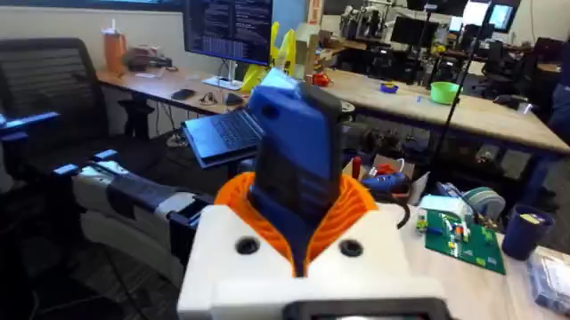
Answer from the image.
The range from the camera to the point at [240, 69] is 2.19 m.
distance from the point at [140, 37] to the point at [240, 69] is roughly 0.89 m
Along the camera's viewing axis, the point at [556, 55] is 5.47 m out.
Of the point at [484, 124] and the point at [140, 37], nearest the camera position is the point at [484, 124].
